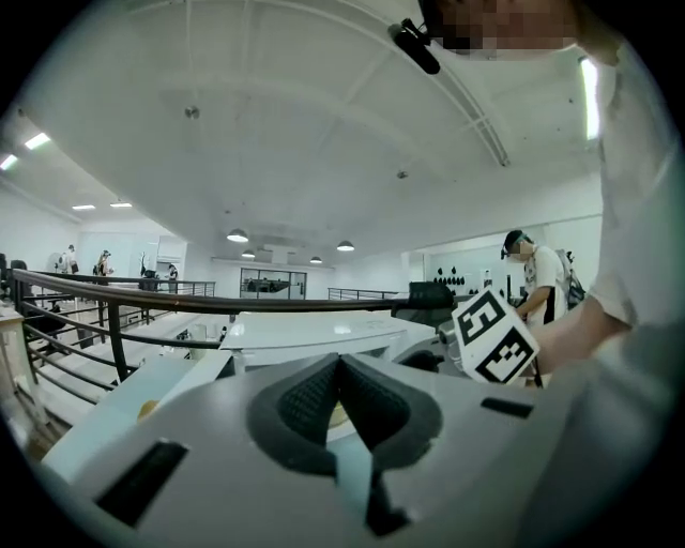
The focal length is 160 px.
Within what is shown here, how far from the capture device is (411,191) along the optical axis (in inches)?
146.08

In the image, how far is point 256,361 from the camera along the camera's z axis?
208 millimetres

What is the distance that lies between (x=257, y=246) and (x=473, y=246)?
7581mm

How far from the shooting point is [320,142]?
2.451 metres

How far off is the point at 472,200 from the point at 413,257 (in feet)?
8.769

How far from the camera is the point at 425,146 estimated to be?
2.292 meters

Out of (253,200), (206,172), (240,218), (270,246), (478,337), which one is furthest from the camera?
(270,246)

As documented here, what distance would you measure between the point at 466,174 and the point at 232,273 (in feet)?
28.070

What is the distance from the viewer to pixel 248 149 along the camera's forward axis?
2365mm

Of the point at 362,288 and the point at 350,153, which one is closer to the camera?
the point at 350,153

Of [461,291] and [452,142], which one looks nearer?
[452,142]

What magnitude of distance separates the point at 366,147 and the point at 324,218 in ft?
9.692

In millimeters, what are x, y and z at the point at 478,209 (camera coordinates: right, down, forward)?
(3017, -1427, 2807)

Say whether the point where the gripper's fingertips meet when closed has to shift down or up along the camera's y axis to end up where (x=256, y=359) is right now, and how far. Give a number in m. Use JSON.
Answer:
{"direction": "down", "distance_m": 0.074}

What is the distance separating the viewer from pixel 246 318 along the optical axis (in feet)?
1.219

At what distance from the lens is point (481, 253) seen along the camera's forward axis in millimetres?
3966

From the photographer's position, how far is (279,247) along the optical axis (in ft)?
20.722

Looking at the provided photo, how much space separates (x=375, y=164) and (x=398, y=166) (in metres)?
0.506

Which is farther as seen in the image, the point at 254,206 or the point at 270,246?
the point at 270,246

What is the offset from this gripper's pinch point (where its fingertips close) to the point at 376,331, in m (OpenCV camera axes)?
(0.064, 0.069, 0.218)

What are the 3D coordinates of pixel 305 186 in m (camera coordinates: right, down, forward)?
(-0.916, -2.161, 3.676)

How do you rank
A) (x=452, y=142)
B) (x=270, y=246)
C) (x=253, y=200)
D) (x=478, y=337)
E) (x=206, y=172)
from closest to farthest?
1. (x=478, y=337)
2. (x=452, y=142)
3. (x=206, y=172)
4. (x=253, y=200)
5. (x=270, y=246)

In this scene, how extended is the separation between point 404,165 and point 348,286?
483.1 cm

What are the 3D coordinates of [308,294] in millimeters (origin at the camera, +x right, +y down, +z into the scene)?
(-1443, 914, 6792)

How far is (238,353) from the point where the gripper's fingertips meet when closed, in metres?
0.188

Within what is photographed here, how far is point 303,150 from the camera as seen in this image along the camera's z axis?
8.575 feet

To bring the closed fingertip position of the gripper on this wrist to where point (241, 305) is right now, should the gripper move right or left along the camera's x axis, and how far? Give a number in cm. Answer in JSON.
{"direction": "left", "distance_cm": 47.2}
